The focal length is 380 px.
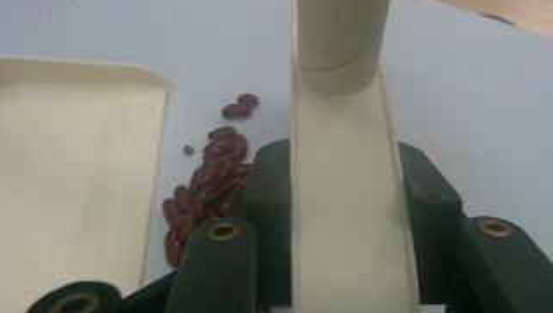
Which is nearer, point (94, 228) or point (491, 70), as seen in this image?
point (94, 228)

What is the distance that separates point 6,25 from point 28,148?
0.118 m

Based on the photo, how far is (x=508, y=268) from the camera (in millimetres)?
58

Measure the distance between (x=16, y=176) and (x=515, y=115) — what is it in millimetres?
271

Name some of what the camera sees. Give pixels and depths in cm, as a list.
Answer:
- cream brush (350,228): 7.8 cm
- beans (206,190): 18.3 cm
- dustpan (37,193): 19.2 cm

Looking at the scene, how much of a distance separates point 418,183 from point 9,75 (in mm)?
230

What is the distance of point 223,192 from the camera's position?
18.3 cm

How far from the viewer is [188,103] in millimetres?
225

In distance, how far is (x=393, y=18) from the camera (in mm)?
270

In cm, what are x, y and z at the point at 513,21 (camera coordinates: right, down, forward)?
(19.3, -11.0, 29.5)

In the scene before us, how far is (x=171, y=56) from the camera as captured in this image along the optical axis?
9.85 inches

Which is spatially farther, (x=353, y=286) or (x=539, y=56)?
(x=539, y=56)

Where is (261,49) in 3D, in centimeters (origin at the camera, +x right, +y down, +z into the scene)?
(-0.9, -6.9, 25.2)

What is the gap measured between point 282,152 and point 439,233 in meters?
0.047

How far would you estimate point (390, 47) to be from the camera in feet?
0.819

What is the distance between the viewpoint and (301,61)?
0.332ft

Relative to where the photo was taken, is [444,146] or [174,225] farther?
[444,146]

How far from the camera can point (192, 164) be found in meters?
0.199
